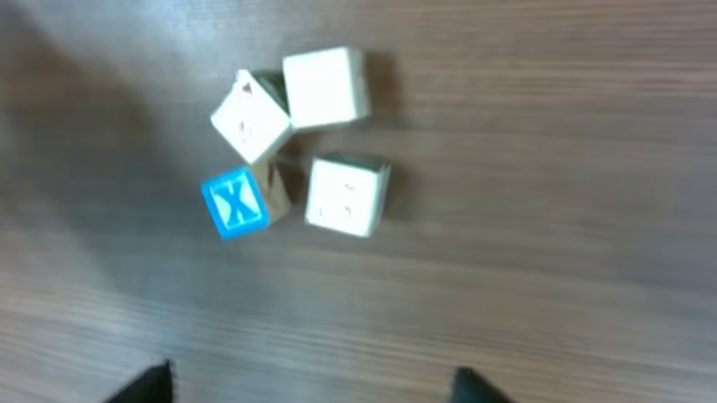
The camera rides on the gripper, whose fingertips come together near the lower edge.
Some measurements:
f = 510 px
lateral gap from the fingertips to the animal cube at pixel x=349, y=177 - right by 1.5cm
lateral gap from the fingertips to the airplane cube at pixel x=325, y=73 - right by 0.5cm
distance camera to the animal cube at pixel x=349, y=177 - 21.6cm
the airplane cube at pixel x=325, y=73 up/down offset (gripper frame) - up by 3.5cm
